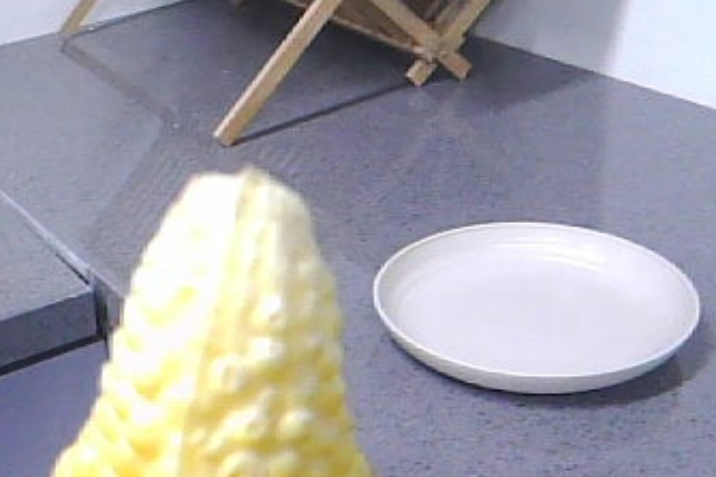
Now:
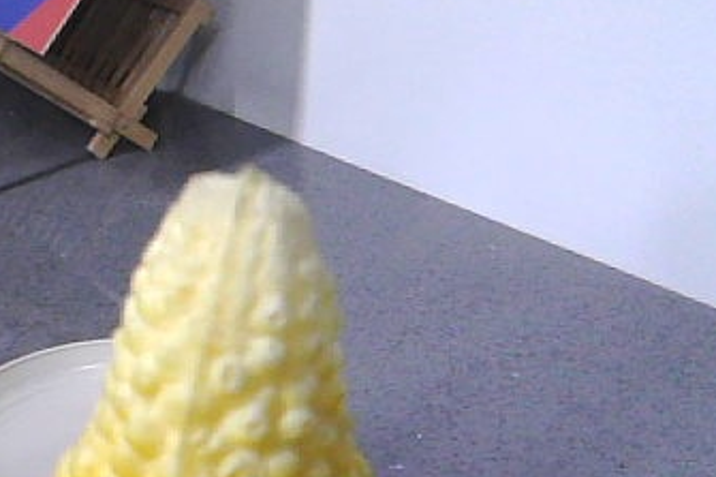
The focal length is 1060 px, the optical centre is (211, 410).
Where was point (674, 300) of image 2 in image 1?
out of view
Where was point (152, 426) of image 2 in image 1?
moved
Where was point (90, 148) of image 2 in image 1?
[409, 75]
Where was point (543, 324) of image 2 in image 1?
out of view
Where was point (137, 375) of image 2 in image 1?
moved
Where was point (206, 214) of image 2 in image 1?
moved
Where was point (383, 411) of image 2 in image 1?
out of view
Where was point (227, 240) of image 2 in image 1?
moved
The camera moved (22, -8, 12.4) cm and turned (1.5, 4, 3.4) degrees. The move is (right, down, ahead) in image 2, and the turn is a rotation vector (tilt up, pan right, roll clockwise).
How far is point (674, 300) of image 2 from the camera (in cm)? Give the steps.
Match in image 1: out of view, so can't triangulate
Depth ≈ 72.0 cm
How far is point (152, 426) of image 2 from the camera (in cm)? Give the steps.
Match in image 1: it moved, so can't triangulate
Depth ≈ 10.3 cm
